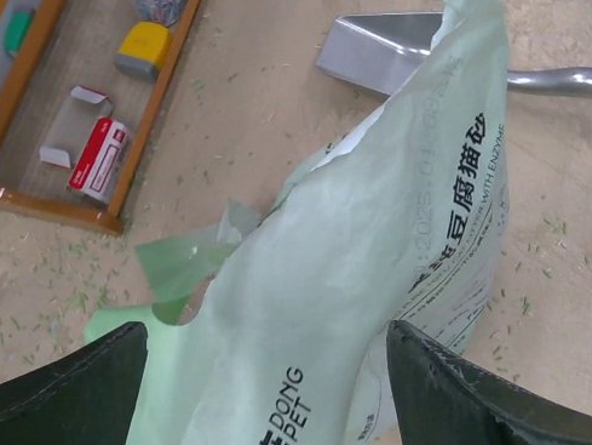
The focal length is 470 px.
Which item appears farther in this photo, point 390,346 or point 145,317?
point 145,317

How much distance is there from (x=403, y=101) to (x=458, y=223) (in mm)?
52

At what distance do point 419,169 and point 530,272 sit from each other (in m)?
0.23

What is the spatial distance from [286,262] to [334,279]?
0.02m

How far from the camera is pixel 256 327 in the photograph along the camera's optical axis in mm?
170

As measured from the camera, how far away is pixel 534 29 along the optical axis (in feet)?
1.30

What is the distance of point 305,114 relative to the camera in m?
0.42

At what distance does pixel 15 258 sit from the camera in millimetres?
442

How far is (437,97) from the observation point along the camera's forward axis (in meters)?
0.16

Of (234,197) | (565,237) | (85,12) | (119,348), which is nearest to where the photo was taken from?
(119,348)

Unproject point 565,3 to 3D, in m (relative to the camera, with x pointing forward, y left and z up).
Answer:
(0.397, -0.222, 0.180)

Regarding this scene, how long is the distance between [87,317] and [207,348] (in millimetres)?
273

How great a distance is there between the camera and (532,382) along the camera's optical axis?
1.036 ft

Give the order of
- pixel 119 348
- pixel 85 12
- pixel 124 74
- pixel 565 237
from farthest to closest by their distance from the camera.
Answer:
pixel 85 12 > pixel 124 74 > pixel 565 237 > pixel 119 348

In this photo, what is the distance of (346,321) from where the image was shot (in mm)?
158

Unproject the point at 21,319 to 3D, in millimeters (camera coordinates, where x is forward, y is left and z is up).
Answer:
(420, 252, -88)

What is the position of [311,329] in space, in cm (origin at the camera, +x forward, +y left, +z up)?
(16.2, -0.5, -3.7)

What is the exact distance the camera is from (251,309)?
6.67 inches

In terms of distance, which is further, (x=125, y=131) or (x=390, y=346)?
(x=125, y=131)

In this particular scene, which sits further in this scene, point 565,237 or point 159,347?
point 565,237

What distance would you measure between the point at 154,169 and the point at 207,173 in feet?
0.18

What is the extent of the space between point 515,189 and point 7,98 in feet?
1.60

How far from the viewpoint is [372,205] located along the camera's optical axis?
0.15m
